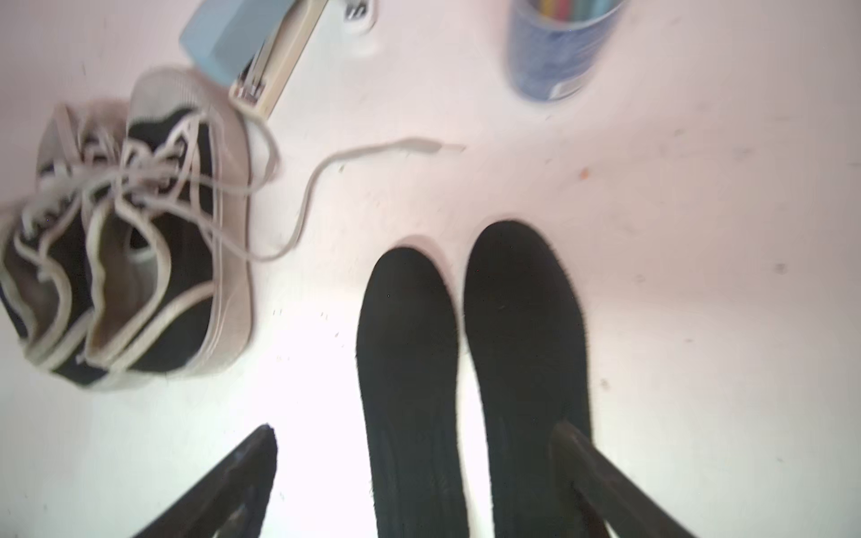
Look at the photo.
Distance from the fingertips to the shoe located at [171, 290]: 200 millimetres.
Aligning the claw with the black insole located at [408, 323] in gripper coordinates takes 8 millimetres left and 49 millimetres down.
